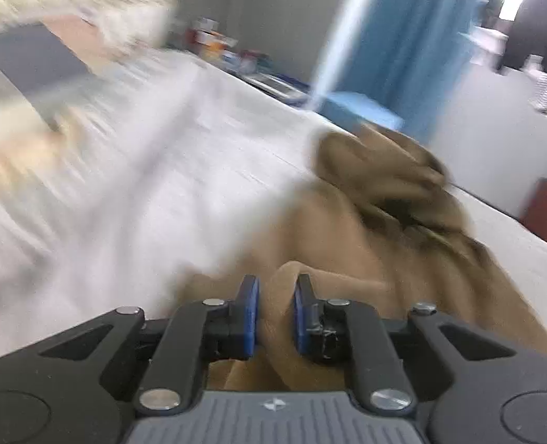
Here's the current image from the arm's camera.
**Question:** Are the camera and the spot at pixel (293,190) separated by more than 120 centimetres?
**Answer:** no

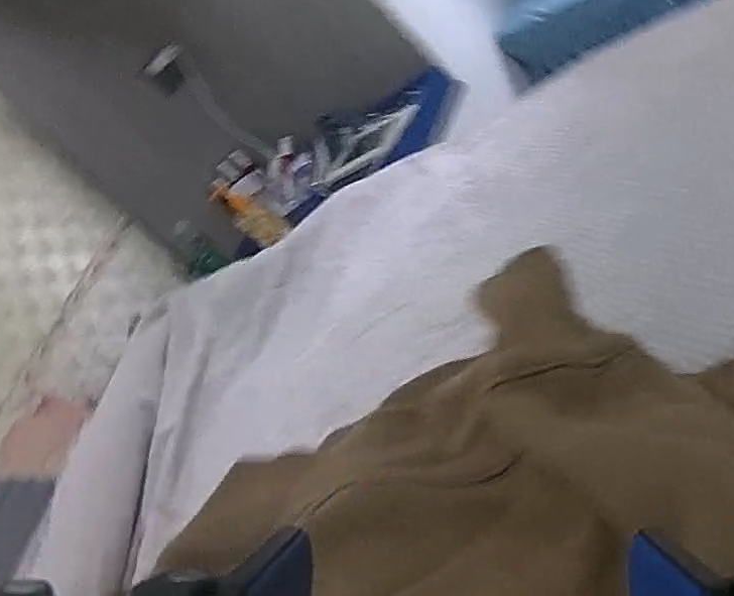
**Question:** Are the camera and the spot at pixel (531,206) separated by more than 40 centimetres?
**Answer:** yes

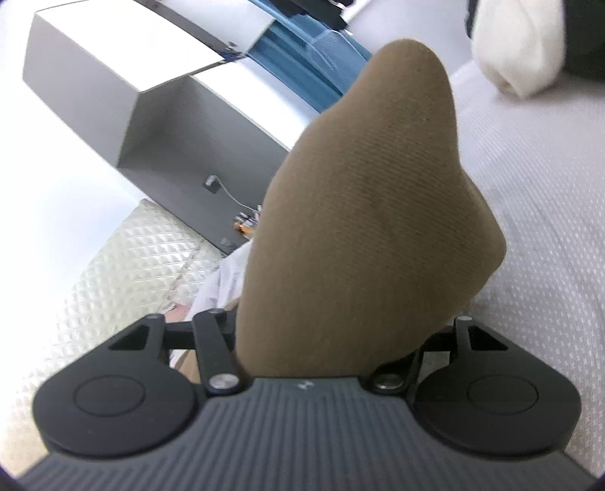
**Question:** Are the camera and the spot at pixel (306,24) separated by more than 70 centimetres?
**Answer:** yes

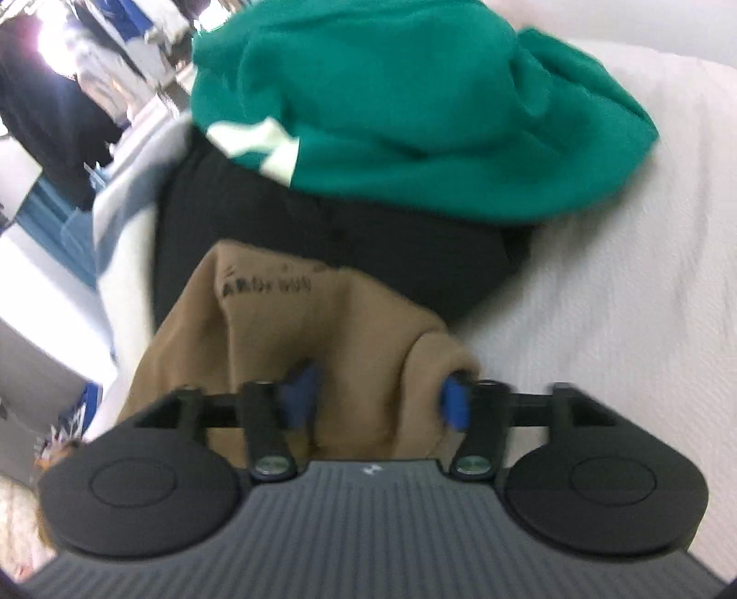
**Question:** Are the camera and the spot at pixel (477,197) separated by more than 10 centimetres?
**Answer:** yes

